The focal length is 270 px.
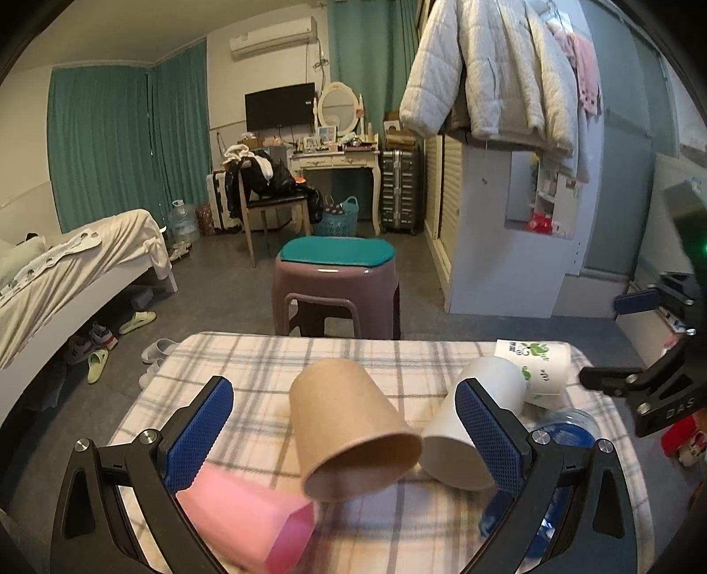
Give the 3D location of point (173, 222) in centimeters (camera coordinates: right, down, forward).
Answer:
(-169.9, -80.0, 225.7)

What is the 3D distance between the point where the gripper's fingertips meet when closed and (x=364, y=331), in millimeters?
566

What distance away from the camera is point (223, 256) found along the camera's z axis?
2.008 meters

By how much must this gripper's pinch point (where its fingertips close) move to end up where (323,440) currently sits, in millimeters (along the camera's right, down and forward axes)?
(-12, 46, 13)

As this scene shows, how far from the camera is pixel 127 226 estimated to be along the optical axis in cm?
108.2

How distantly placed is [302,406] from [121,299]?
1.909m

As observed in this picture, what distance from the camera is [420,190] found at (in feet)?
6.649

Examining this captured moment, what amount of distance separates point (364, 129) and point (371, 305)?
209.0 cm

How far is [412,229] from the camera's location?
2168 mm

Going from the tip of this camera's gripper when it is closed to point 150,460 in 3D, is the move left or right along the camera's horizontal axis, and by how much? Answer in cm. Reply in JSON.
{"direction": "left", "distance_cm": 5.3}

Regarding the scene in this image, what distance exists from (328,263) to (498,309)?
3.146ft

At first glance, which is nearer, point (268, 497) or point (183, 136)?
point (268, 497)

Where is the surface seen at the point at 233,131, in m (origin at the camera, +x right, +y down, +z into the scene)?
(-1.166, -1.798, 2.285)

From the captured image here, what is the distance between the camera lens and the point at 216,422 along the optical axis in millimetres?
88

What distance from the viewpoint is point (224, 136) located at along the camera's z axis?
2.326 metres

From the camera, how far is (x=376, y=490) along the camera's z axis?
0.175 meters

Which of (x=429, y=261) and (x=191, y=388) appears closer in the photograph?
(x=191, y=388)

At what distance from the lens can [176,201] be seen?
228.1 cm

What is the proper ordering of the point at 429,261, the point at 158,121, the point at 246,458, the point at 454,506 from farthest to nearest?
the point at 158,121 > the point at 429,261 > the point at 246,458 > the point at 454,506

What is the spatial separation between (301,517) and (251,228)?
242.9cm

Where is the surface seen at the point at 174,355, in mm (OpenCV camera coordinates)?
(-233, 73, 317)

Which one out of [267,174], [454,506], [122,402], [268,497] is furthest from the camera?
[267,174]

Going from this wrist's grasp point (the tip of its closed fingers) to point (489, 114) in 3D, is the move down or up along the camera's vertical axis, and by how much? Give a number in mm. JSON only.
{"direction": "up", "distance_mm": 591}

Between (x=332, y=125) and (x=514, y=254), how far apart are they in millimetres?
1949

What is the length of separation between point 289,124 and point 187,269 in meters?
1.618

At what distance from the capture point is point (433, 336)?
1128 millimetres

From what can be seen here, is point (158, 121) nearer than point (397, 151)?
No
